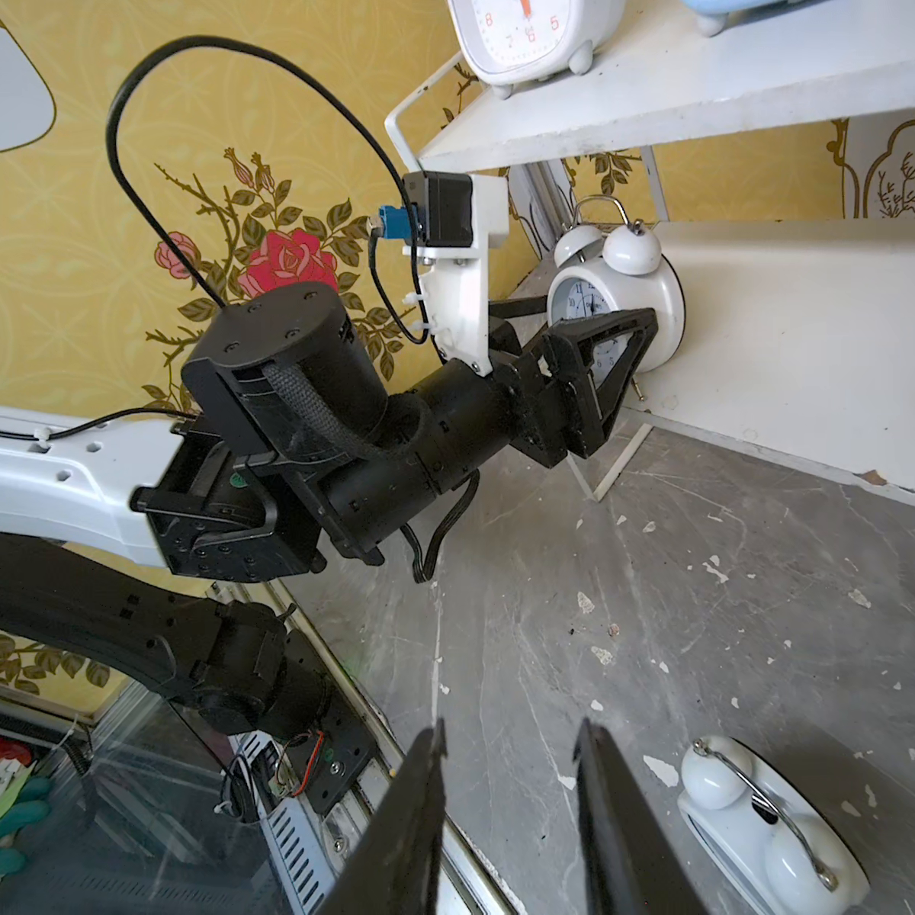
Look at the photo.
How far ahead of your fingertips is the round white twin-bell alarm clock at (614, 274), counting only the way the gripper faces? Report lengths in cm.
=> Around 26cm to go.
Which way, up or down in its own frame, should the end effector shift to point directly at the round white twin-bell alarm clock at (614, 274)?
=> The gripper should go up.
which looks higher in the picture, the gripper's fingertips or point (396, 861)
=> In the picture, the gripper's fingertips appear higher than point (396, 861).
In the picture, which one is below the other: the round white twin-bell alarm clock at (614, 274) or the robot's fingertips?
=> The robot's fingertips appear below the round white twin-bell alarm clock at (614, 274) in the picture.
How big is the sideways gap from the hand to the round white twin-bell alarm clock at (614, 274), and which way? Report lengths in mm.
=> 66mm to the right, more or less.
